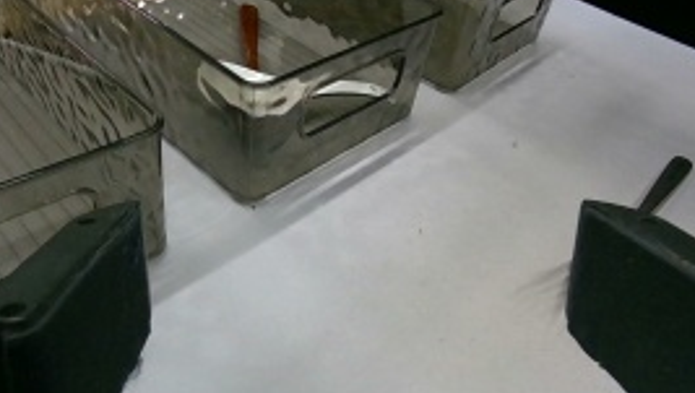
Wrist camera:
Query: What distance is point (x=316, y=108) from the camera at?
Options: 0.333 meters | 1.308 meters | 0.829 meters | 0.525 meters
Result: 0.333 meters
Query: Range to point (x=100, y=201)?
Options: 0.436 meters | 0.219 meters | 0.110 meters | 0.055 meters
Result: 0.219 meters
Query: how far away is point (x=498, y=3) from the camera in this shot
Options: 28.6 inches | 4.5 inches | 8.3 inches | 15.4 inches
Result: 15.4 inches
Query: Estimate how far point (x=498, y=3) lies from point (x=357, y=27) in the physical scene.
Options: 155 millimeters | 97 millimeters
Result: 97 millimeters
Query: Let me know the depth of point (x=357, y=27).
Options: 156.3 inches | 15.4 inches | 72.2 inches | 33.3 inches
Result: 15.4 inches
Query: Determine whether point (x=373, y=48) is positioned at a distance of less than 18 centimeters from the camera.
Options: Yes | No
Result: No
